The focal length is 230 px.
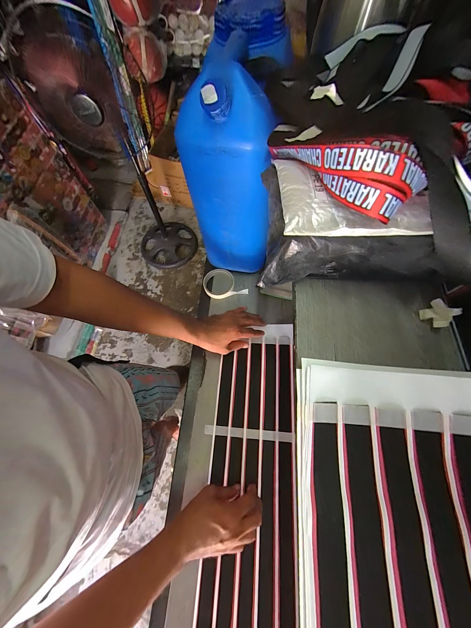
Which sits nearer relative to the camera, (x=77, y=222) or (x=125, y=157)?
(x=77, y=222)

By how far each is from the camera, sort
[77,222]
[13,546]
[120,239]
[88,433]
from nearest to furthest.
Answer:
[13,546] → [88,433] → [77,222] → [120,239]

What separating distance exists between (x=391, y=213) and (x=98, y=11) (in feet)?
8.786

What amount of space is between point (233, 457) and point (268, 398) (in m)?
0.145

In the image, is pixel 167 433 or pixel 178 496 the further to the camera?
pixel 167 433

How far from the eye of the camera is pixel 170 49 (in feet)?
5.496

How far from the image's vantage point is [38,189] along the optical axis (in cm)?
120.3

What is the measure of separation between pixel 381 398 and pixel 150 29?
94.13 inches

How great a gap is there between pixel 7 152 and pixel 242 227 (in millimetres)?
1354

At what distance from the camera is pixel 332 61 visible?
0.388 metres

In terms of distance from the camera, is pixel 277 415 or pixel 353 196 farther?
pixel 277 415

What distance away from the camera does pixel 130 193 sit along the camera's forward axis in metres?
1.911

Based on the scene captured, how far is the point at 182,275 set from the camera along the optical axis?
5.363ft

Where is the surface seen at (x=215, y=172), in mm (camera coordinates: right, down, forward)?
(-34, -245, 400)

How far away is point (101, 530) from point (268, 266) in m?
0.462

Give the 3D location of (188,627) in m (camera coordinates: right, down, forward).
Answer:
(-0.082, 0.539, 0.398)

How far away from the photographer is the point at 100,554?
37.7cm

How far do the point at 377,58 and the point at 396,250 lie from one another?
0.265 metres

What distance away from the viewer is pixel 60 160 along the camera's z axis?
1.327 metres

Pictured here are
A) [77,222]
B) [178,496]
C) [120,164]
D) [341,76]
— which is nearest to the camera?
[341,76]

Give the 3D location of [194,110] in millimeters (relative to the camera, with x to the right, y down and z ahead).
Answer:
(-60, -298, 339)

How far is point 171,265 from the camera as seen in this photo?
5.355 feet

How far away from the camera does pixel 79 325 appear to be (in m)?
1.432
